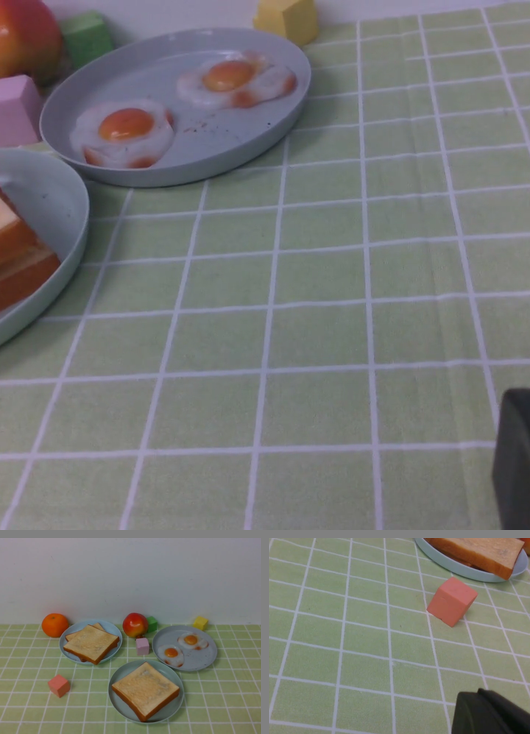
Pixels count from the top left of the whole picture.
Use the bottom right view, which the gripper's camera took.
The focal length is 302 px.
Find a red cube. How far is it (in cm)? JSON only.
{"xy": [452, 601], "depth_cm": 31.5}
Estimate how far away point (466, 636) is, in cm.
32.4
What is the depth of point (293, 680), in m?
0.23
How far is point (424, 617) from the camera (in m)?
0.33
